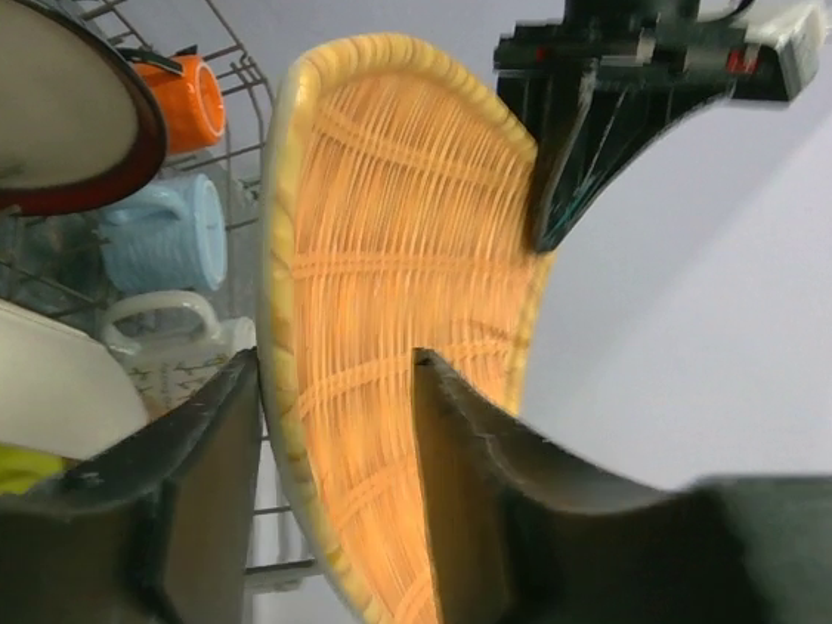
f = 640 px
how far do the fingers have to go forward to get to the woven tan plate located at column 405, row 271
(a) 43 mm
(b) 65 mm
b
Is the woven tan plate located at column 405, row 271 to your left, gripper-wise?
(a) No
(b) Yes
a
